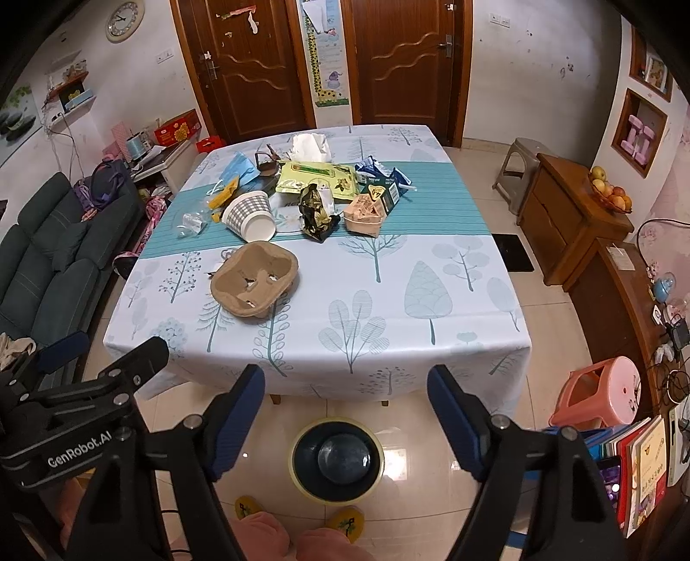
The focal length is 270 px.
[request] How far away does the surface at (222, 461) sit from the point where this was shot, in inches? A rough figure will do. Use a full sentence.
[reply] The depth of the surface at (222, 461) is 3 in.
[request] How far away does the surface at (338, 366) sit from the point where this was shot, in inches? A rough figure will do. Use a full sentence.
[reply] The depth of the surface at (338, 366) is 11 in.
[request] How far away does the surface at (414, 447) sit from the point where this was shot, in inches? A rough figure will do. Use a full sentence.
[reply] The depth of the surface at (414, 447) is 30 in.
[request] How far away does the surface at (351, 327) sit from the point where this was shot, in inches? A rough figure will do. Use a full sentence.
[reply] The depth of the surface at (351, 327) is 12 in.
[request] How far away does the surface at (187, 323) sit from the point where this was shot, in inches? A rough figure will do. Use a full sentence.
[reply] The depth of the surface at (187, 323) is 13 in.
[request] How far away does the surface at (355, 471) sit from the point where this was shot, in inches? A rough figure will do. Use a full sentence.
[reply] The depth of the surface at (355, 471) is 28 in.
